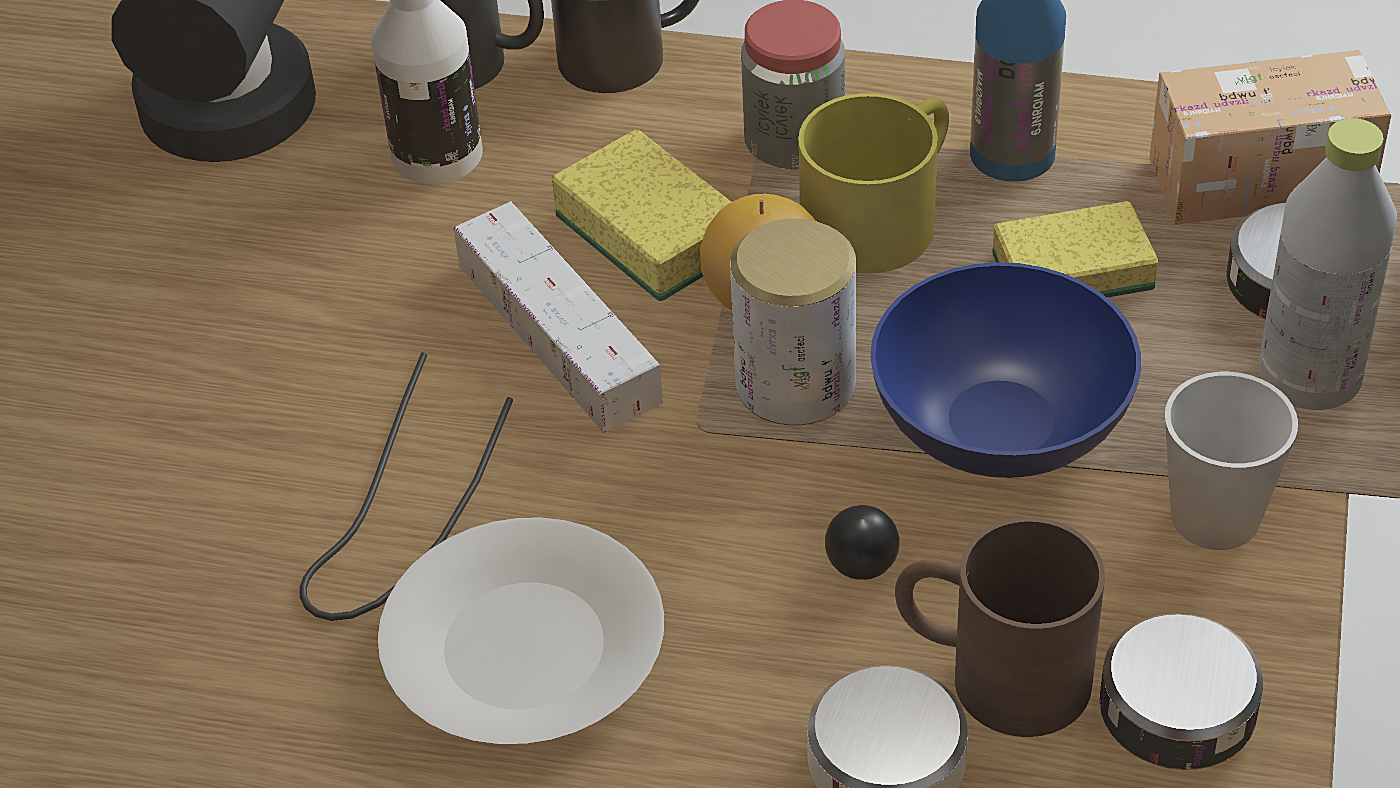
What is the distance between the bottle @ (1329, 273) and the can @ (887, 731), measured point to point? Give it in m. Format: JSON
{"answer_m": 0.38}
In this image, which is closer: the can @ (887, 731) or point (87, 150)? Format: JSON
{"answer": "can @ (887, 731)"}
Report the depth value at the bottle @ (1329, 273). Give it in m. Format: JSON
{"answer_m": 1.44}
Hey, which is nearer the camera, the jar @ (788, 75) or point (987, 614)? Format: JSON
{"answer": "point (987, 614)"}
